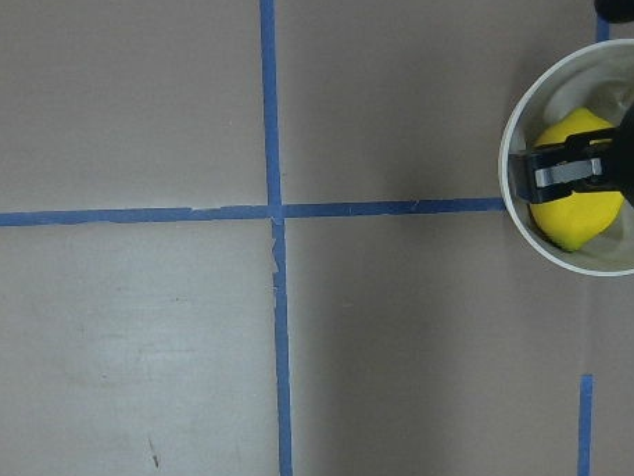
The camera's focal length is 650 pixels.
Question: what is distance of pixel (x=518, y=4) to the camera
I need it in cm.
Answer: 46.6

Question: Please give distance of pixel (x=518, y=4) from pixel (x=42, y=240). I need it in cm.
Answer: 38.5

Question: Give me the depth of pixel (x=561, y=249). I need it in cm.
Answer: 45.2

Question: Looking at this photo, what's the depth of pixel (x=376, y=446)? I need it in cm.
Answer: 51.0

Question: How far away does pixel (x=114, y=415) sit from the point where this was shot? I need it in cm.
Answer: 50.3

